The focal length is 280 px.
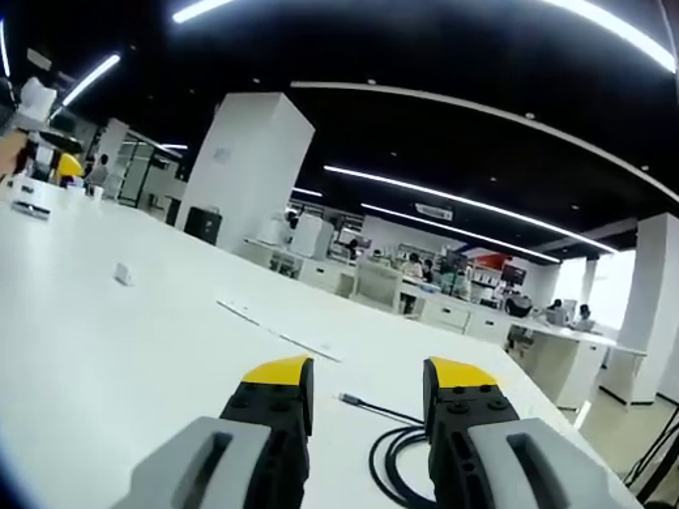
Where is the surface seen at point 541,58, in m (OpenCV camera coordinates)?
(1.549, -1.554, 1.303)

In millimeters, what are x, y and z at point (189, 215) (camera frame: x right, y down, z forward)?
(-1782, -431, 2904)

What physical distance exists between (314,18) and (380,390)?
8.946 feet

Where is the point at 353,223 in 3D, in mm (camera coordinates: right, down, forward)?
(252, -566, 5070)

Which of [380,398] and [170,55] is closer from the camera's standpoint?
[380,398]

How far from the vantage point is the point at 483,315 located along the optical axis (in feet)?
7.010

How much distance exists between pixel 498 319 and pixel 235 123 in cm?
379.1

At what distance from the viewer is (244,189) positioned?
3.029m

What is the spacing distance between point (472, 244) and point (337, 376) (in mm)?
4901

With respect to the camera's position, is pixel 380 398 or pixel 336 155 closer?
pixel 380 398

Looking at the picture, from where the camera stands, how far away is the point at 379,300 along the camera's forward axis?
2135mm

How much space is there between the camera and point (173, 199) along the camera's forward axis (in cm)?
355.5

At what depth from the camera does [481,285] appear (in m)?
4.563

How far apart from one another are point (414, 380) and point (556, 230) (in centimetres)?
530.3

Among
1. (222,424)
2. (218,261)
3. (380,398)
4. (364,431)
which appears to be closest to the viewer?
(222,424)

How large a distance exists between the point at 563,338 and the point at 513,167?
232.0 cm

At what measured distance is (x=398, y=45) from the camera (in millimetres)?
1879

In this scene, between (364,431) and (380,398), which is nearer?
(364,431)

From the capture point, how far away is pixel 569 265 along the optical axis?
4.065m

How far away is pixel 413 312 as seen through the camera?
2.414 meters

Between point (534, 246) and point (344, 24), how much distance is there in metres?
4.947

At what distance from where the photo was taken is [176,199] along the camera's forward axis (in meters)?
3.540

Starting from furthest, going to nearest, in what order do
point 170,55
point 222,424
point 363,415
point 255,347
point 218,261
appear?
point 170,55
point 218,261
point 255,347
point 363,415
point 222,424
